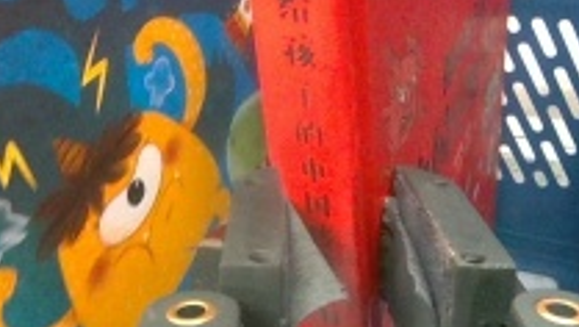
Q: What is the direct line distance between the point at column 530, row 162 and the point at column 126, row 131 (meters)?
A: 0.202 m
Q: The point at column 530, row 170 vs the point at column 31, row 134: how much deeper into the scene is the first (meters)?
A: 0.147 m
Q: Report the depth value at the point at column 178, row 178. Report lengths in meters.
A: 0.210 m
Q: What is the depth value of the point at column 164, row 314 (meters)?
A: 0.066 m
Q: Give me the range from the camera to the point at column 538, row 98. Report lengths in meters.
A: 0.276 m
